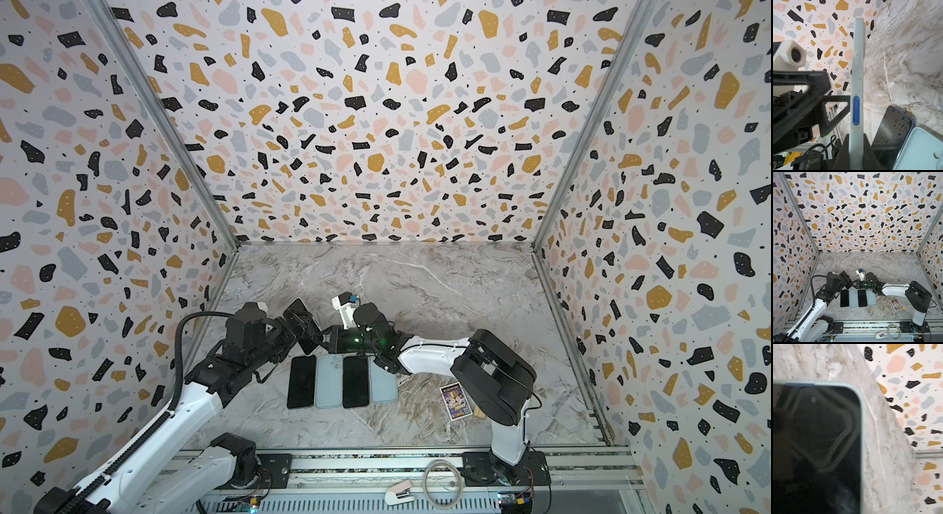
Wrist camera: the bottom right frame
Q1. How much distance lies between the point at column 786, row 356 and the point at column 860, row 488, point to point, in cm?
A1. About 27.1cm.

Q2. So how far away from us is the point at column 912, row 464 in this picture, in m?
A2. That's 0.865m.

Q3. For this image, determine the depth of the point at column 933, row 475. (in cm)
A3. Close to 91.9cm.

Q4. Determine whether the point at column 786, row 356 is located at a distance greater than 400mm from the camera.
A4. no

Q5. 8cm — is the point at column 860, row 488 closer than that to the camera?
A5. no

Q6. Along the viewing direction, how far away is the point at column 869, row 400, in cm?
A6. Roughly 56.0cm.

